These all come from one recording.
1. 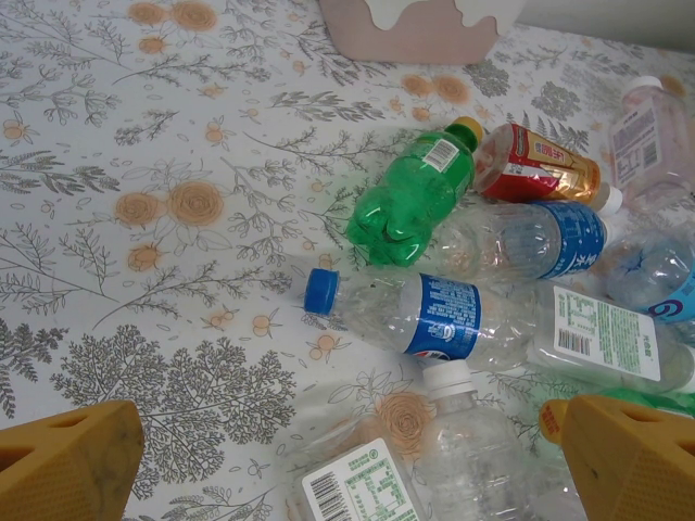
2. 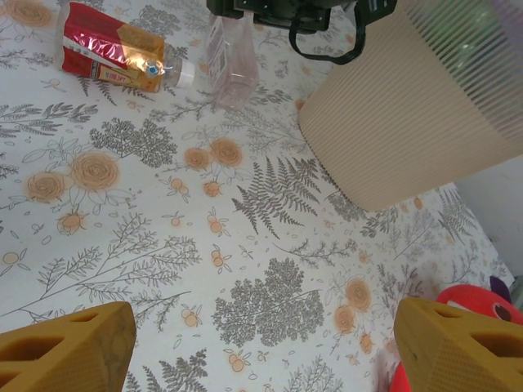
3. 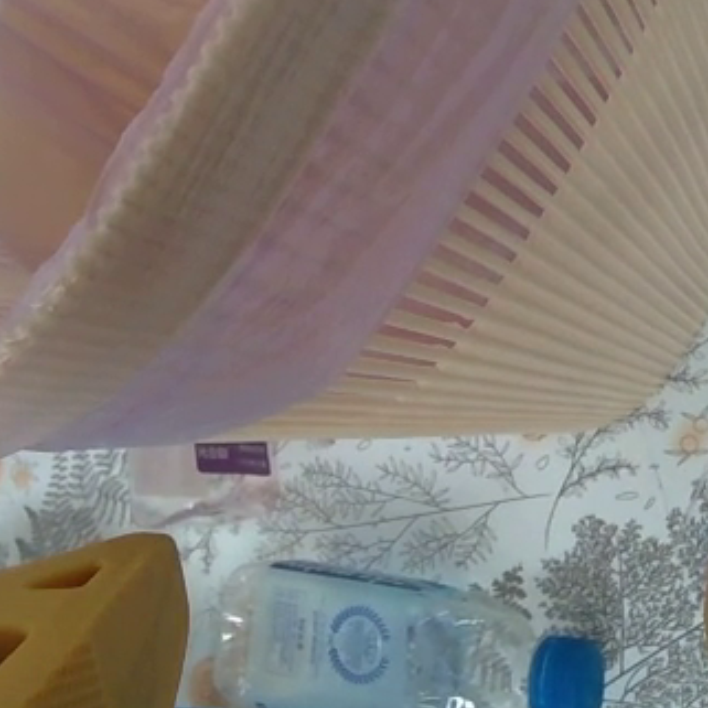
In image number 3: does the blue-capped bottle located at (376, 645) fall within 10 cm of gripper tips Nope.
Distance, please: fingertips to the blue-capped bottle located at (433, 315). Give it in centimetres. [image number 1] Around 19.0 cm.
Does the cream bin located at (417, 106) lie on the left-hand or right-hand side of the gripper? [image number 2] Right.
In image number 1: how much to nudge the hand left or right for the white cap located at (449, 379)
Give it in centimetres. Right 6.4 cm.
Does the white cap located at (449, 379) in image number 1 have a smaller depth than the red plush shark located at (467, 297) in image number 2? Yep.
